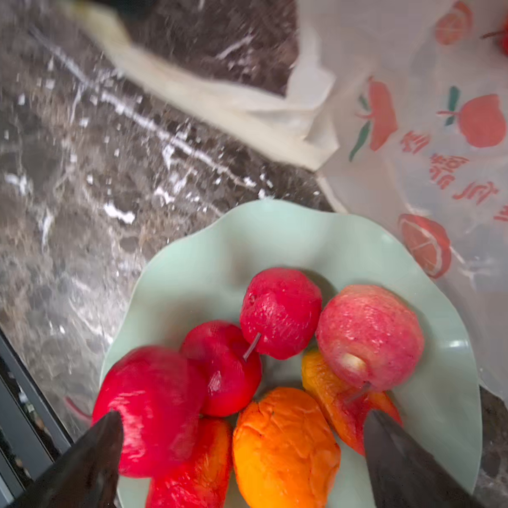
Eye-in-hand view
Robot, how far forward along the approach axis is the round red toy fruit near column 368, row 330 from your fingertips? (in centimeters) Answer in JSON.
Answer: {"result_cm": 6.2}
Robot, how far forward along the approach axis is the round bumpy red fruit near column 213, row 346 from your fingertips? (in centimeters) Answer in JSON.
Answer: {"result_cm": 7.9}
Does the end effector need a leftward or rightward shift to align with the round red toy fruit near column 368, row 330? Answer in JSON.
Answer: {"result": "right"}
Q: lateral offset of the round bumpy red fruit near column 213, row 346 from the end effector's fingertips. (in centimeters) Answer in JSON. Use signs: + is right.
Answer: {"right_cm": -2.0}
